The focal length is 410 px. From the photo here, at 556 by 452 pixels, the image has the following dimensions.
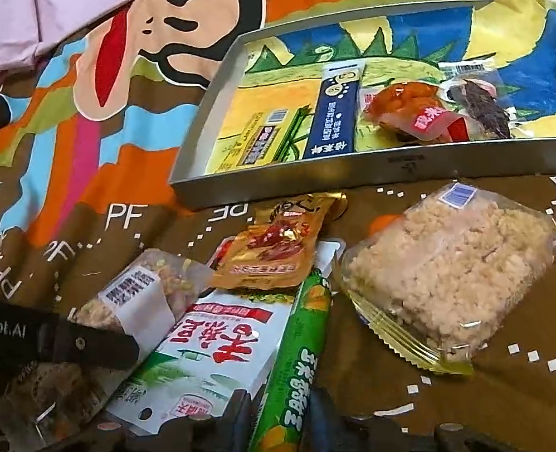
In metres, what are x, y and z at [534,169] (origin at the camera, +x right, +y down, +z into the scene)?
(0.167, -0.044, 0.236)

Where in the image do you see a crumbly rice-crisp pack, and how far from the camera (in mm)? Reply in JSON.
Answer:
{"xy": [448, 267], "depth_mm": 174}

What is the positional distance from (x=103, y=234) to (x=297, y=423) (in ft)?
0.822

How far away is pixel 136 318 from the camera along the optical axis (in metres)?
0.208

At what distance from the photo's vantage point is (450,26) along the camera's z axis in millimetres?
397

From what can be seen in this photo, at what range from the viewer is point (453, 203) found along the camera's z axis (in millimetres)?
208

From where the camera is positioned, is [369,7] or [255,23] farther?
[255,23]

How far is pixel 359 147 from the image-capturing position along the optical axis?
32.2 cm

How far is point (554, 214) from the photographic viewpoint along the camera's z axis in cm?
20.0

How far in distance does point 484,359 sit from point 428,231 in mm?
73

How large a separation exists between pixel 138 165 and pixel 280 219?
16.8 cm

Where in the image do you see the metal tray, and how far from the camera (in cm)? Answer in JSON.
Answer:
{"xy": [409, 164], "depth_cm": 26.5}

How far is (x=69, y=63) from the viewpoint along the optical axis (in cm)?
59.5

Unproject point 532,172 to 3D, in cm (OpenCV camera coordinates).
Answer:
(16.7, -4.2, 23.9)

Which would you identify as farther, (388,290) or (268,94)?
(268,94)

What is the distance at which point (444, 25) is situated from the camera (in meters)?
0.400

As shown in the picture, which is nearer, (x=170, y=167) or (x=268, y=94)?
(x=170, y=167)

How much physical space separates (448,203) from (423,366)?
96 millimetres

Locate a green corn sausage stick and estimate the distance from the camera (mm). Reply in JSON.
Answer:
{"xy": [289, 389], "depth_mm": 130}

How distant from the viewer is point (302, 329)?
0.542ft
